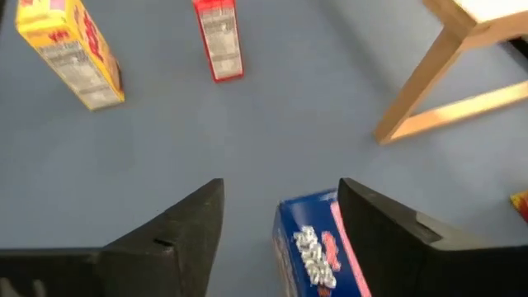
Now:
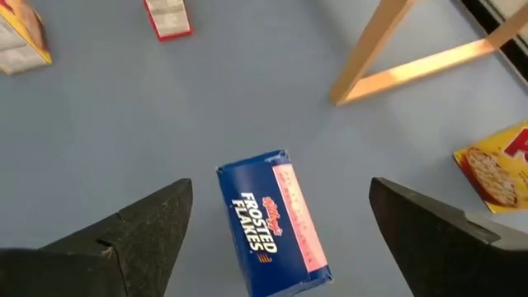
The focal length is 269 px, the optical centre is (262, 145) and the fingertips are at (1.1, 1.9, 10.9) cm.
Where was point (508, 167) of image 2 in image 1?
out of view
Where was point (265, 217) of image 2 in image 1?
[324, 252]
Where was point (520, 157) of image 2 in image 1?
out of view
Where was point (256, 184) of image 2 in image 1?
[316, 220]
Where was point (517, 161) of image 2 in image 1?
out of view
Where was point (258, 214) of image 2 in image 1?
[318, 249]
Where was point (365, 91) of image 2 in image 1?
[411, 130]
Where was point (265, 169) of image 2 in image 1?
[323, 206]
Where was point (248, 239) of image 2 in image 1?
[308, 273]
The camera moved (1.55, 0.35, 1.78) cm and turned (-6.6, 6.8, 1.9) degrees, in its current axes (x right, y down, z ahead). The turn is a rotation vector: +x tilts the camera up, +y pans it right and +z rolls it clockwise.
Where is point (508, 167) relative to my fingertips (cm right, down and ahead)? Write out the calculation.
Same point in image 1: out of view, so can't triangulate
Depth by eye ≈ 24.9 cm
Right of the camera ≈ 23.2 cm
Down from the camera ≈ 2.0 cm
From the fingertips = (right, down, depth) - fingertips = (23.2, 2.0, 24.9) - (1.1, 1.9, 10.9) = (22.1, 0.1, 14.0) cm
Would the fingertips close on that exact spot? no
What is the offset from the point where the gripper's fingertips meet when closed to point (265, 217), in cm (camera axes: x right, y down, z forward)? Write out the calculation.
Same point in image 1: (324, 252)
Lens distortion: small
Corrected for the turn = (324, 252) rotated by (6.6, -6.8, -1.9) degrees = (292, 214)
Shift in x = 292 - 265 = 27 px
Pixels from centre = 292 - 262 = 30 px
Depth = (focal length × move right - pixels from centre × move ahead) / shift = (269 × 1.55 - 30 × 1.78) / 27 = (416.95 - 53.4) / 27 = 363.55 / 27 = 13.5 cm
Right of the camera = (x - centre x) × depth / focal length = (265 - 262) × 13.5 / 269 = 0.2 cm
Down from the camera = (y - centre y) × depth / focal length = (217 - 145) × 13.5 / 269 = 3.6 cm
From the fingertips = (right, down, depth) - fingertips = (0.2, 3.6, 13.5) - (1.1, 1.9, 10.9) = (-0.9, 1.7, 2.6) cm
Would the fingertips close on that exact spot? no
